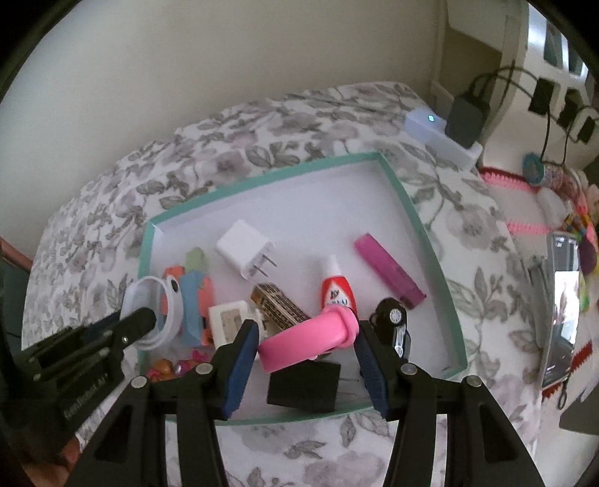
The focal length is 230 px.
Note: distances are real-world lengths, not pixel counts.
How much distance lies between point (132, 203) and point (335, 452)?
0.442 meters

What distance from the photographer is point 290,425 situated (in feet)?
0.537

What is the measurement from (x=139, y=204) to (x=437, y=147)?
0.466m

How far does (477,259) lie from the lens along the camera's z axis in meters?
0.191

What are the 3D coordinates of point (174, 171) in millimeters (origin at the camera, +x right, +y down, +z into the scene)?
(-199, -142, 295)

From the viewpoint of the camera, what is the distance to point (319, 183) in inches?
9.77

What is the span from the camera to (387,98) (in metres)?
0.313

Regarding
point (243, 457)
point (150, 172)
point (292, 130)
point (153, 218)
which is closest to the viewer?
point (243, 457)

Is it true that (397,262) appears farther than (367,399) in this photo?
Yes

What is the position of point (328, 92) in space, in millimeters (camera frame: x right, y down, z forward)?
(46, -318, 339)

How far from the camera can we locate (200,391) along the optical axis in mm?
62

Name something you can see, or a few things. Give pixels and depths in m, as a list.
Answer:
- white charger [245,253]: 0.200 m
- glue bottle [337,290]: 0.180 m
- toy car [393,326]: 0.151 m
- black block [305,386]: 0.151 m
- magenta tube [389,272]: 0.191 m
- pink wristband [311,335]: 0.097 m

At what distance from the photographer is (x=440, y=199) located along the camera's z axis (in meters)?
0.223

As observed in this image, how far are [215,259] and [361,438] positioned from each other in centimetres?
22.5

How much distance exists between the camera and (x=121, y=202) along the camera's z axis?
31.2 centimetres

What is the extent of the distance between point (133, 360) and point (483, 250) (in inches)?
16.66

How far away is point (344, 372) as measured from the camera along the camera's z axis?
0.174 m

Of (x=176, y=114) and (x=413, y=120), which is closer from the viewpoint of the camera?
(x=413, y=120)
